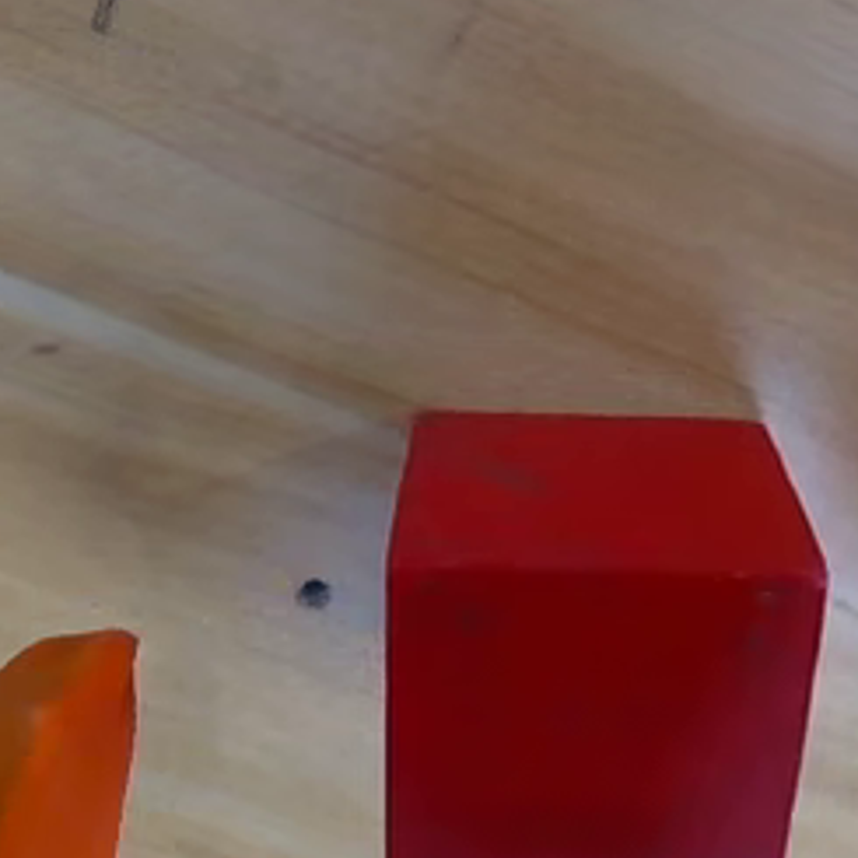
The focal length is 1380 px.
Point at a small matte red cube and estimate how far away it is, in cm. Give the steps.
Pixel: (607, 586)
Opposite edges: (386, 657), (813, 672)
Size in the image = √((813 − 386)² + (672 − 657)²) = 427 px
Real size ≈ 3.9 cm
Depth = focal length × real size / size in the image = 1380 × 3.9 / 427 = 12.6 cm
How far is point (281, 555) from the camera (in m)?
0.17
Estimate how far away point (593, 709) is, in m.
0.13
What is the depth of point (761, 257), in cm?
14.9
